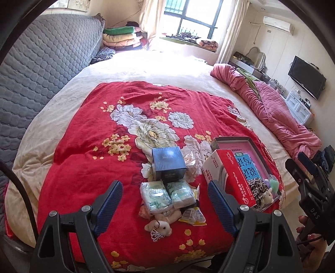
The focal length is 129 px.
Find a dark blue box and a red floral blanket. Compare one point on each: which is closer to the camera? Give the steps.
Dark blue box: at (168, 160), depth ≈ 30.4 cm
Red floral blanket: at (87, 134), depth ≈ 36.1 cm
Comparison: 30.4 < 36.1
Answer: dark blue box
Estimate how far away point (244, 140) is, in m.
0.50
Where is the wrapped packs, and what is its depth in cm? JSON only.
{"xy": [165, 194], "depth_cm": 26.3}
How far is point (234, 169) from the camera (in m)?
0.29
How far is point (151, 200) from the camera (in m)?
0.25
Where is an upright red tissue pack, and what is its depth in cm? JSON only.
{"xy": [236, 178], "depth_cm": 27.4}
